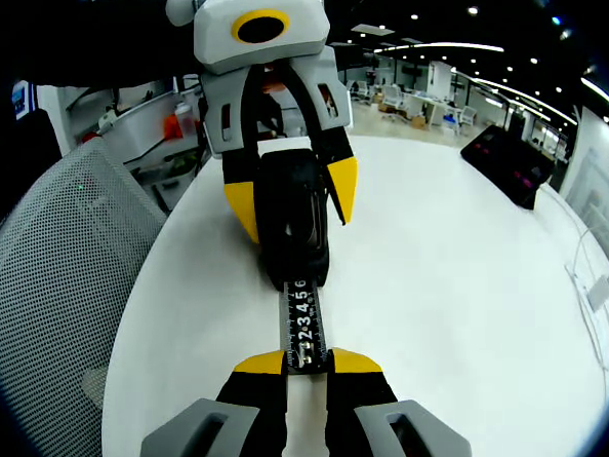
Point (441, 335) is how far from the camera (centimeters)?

12.1 cm

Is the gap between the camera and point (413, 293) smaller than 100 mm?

No

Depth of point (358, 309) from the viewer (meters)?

0.145 m

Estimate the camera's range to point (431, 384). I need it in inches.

3.7 in

